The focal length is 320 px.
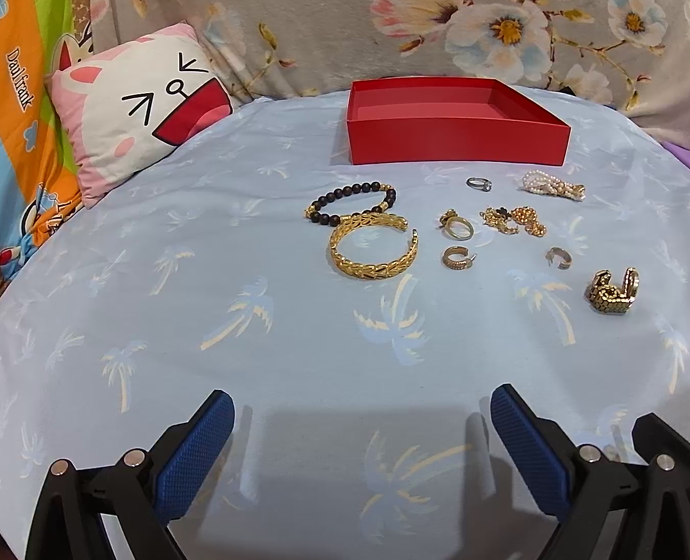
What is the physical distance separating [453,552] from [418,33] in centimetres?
70.7

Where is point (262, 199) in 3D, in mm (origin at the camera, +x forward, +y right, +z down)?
(274, -75, -74)

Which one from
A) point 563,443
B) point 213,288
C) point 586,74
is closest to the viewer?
point 563,443

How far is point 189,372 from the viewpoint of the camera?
0.15 m

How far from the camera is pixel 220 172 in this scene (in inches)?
13.94

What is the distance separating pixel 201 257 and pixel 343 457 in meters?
0.18

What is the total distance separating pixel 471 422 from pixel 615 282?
145mm

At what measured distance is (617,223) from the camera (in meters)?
0.19

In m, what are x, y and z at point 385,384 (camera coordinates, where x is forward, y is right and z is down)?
(0.132, 0.018, 0.046)

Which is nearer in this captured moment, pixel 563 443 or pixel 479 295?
pixel 563 443

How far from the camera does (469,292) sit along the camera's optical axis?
16.4 centimetres

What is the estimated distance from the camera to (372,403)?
127 mm

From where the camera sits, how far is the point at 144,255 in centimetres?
24.2

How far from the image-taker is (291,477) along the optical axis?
10.6cm

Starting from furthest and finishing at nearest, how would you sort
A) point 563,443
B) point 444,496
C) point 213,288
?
point 213,288 > point 444,496 > point 563,443

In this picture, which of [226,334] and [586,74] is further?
[586,74]

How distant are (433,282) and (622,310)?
0.12 meters

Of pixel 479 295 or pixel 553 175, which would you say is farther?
pixel 553 175

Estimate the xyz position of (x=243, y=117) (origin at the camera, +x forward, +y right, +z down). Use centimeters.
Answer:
(50.6, -19.0, -30.0)

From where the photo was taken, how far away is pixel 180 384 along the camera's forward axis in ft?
0.47

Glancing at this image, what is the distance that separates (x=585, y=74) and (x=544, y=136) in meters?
0.45

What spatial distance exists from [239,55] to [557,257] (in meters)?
0.71

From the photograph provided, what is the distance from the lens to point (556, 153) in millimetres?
265
